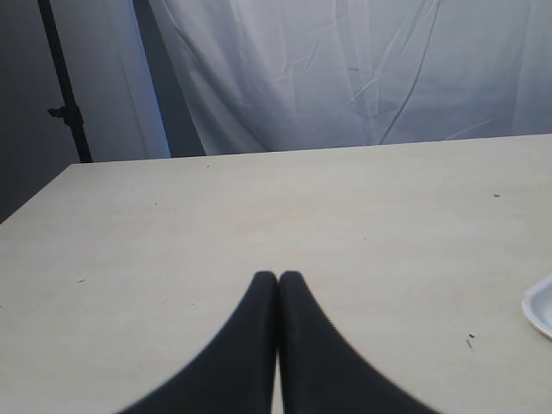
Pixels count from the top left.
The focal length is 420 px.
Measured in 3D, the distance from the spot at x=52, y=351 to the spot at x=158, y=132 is 77.7 centimeters.
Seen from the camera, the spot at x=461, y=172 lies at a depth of 57.3 centimeters.
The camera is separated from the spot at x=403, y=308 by 36.6 centimeters.
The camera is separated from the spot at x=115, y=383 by 33.0 centimeters.
